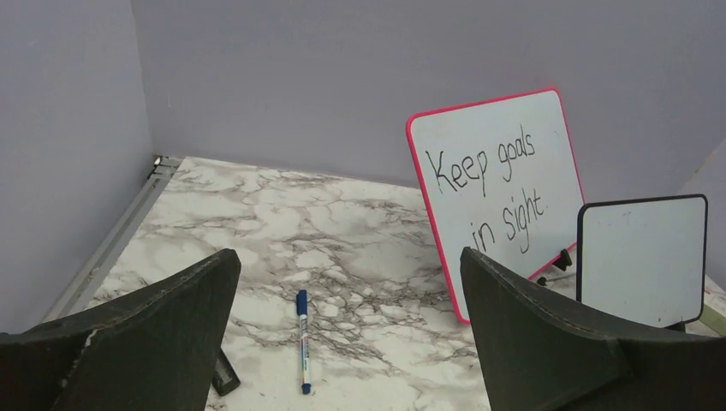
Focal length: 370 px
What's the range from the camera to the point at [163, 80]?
64.9 cm, roughly.
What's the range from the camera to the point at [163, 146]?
72.6 cm, roughly.
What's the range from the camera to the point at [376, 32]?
62.5 cm, roughly.
